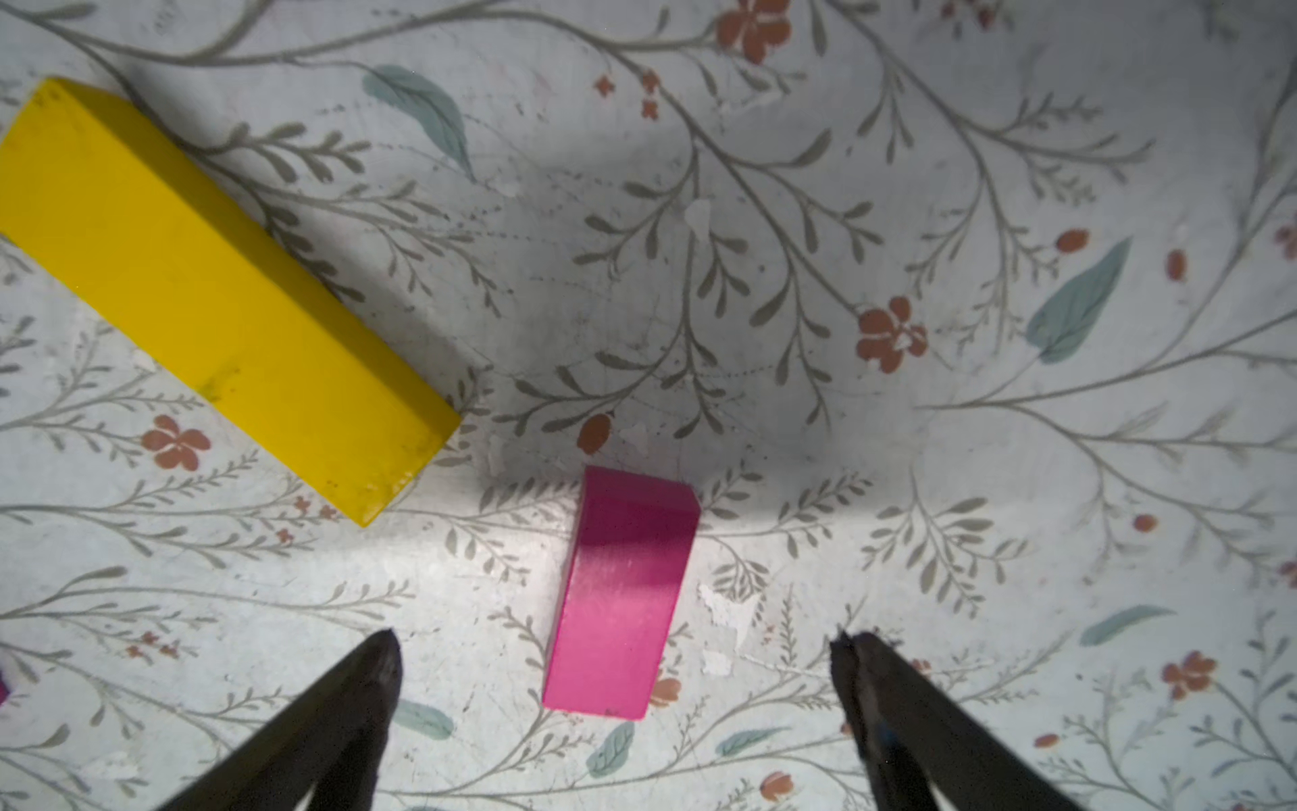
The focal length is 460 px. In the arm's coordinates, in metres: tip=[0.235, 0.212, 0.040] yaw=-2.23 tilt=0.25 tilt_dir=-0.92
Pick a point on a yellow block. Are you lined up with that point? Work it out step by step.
Yellow block: pixel (115, 212)
Going straight down, the gripper lands at: (628, 596)
Error right in the image ≈ -0.098 m
Error up in the image ≈ 0.082 m
Image right, in the arm's axes = (cos(yaw), sin(yaw)) = (cos(-2.23), sin(-2.23)) = (-0.612, -0.790)
Image up, in the arm's axes = (-sin(yaw), cos(yaw)) = (0.790, -0.612)
Move = error right · image right + error up · image up = -0.098 · (-0.612, -0.790) + 0.082 · (0.790, -0.612) = (0.125, 0.027) m
Target = tip + move = (0.235, 0.212) + (0.125, 0.027) = (0.360, 0.239) m
Length of the move = √(0.125² + 0.027²) = 0.128 m
Lined up (within 0.02 m)? 0.128 ≥ 0.02, so no
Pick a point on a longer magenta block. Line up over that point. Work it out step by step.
Longer magenta block: pixel (637, 525)
Going straight down, the gripper lands at: (628, 596)
Error right in the image ≈ 0.002 m
Error up in the image ≈ 0.018 m
Image right, in the arm's axes = (cos(yaw), sin(yaw)) = (cos(-2.23), sin(-2.23)) = (-0.612, -0.790)
Image up, in the arm's axes = (-sin(yaw), cos(yaw)) = (0.790, -0.612)
Move = error right · image right + error up · image up = 0.002 · (-0.612, -0.790) + 0.018 · (0.790, -0.612) = (0.013, -0.013) m
Target = tip + move = (0.235, 0.212) + (0.013, -0.013) = (0.248, 0.199) m
Length of the move = √(0.013² + (-0.013)²) = 0.018 m
Lined up to begin with (within 0.02 m)? 0.018 < 0.02, so yes
